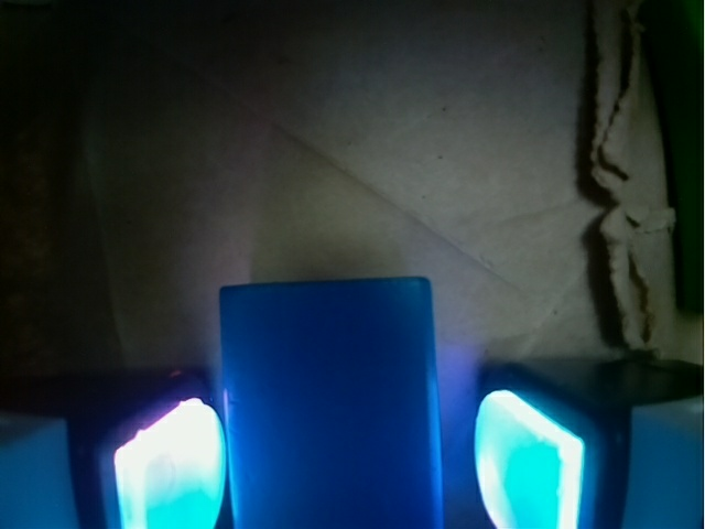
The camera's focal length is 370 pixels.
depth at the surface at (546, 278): 70 mm
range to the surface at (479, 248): 72 mm
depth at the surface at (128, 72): 79 mm
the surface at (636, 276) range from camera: 69 mm
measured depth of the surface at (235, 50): 77 mm
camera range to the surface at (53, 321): 79 mm
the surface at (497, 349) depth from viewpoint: 72 mm
